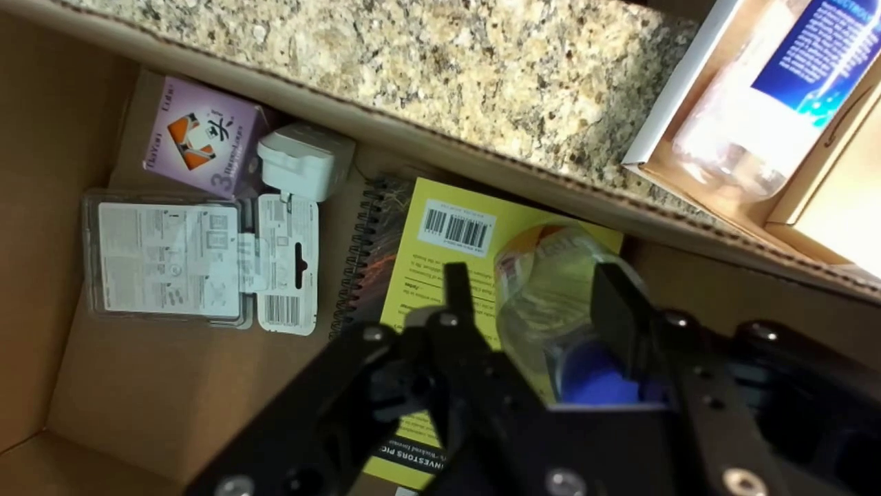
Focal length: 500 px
Question: How broad is the white plug?
Answer: 6.1 cm wide.

Question: depth of the white plug
Answer: 31.2 cm, roughly.

Question: Let me know the depth of the purple cube box.
Answer: I'd estimate 31.1 cm.

Question: what depth is the yellow book at
Answer: Close to 32.7 cm.

